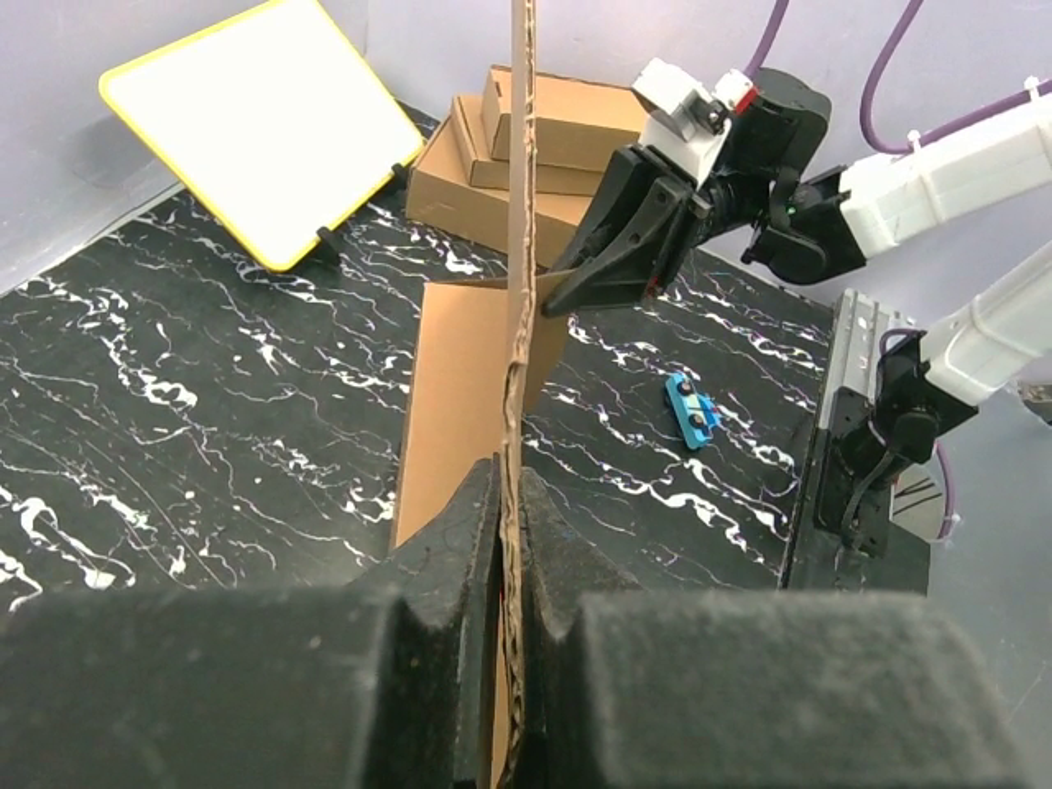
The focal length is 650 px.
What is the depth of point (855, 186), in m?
0.450
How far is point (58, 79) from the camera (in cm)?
54.0
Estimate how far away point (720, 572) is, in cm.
54.5
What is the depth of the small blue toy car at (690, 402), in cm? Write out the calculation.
Real span ≈ 7.8 cm
Edge pixels: (678, 373), (708, 443)
Apparent span = √((708 - 678)² + (443 - 373)²) = 76 px
Depth = focal length · real span / apparent span = 650 · 7.8 / 76 = 66.7 cm
